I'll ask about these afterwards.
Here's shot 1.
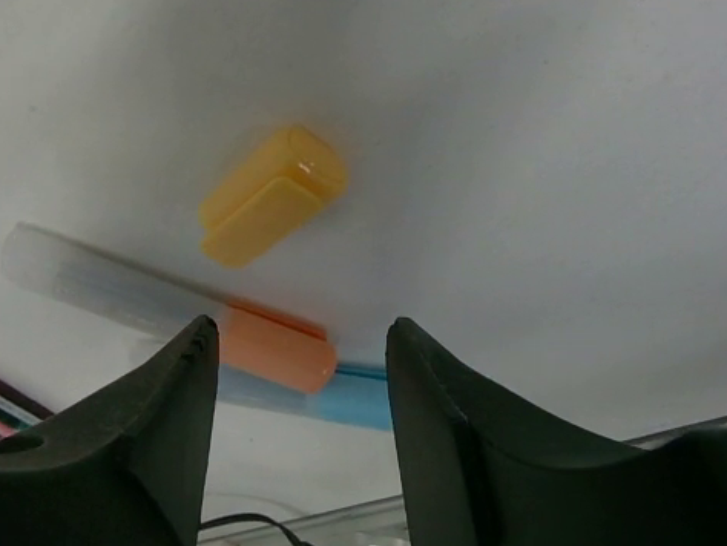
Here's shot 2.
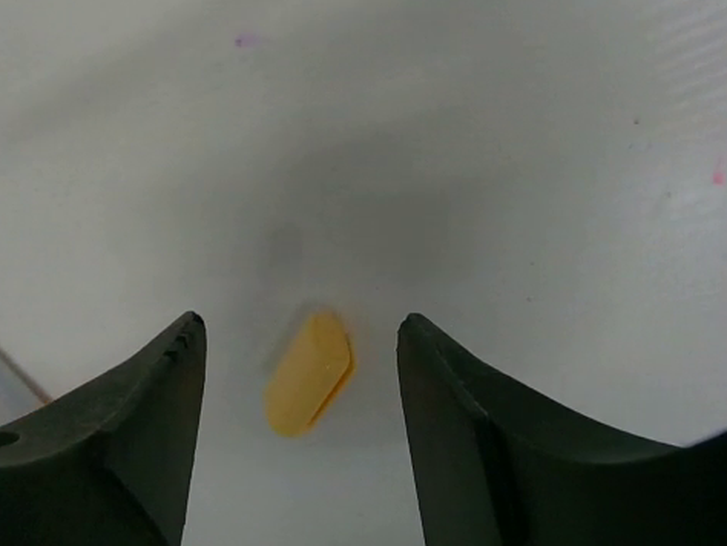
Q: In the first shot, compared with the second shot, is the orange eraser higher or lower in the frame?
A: Higher.
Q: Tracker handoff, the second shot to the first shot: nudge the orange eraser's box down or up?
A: Up.
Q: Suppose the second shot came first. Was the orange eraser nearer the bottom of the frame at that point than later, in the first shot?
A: Yes.
